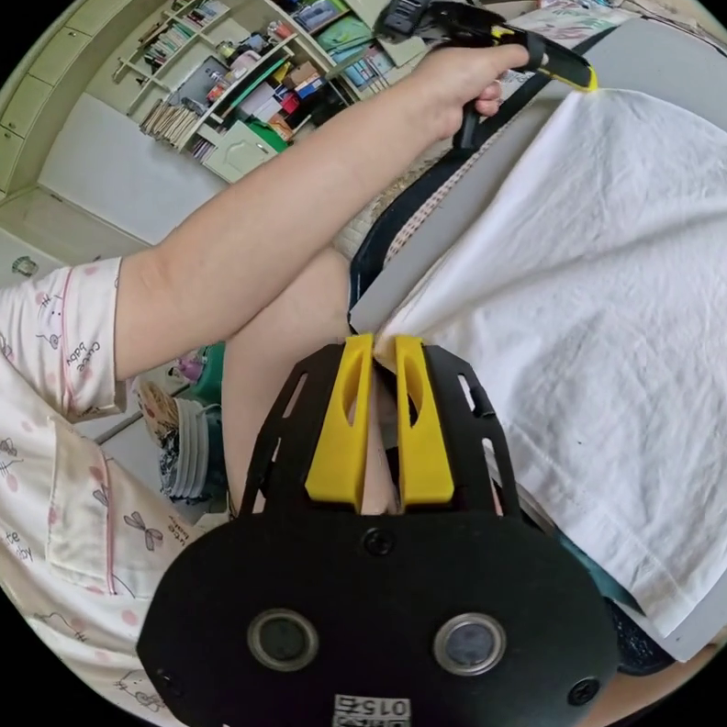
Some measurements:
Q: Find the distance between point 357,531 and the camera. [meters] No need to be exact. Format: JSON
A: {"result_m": 0.05}
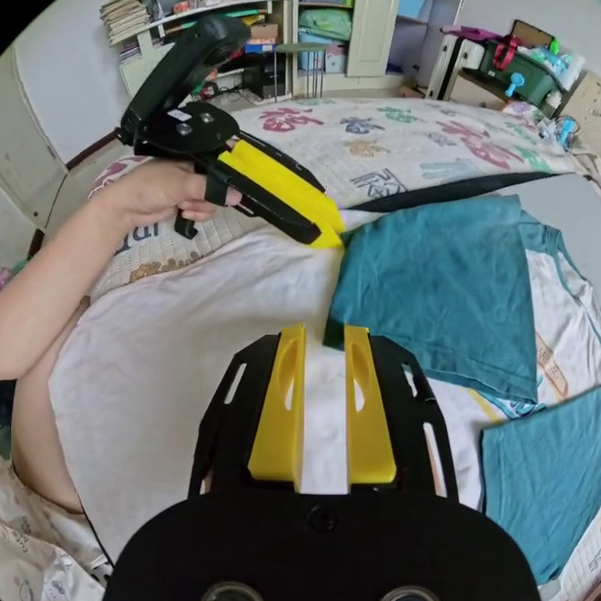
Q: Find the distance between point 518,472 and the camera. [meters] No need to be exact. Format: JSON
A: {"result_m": 0.13}
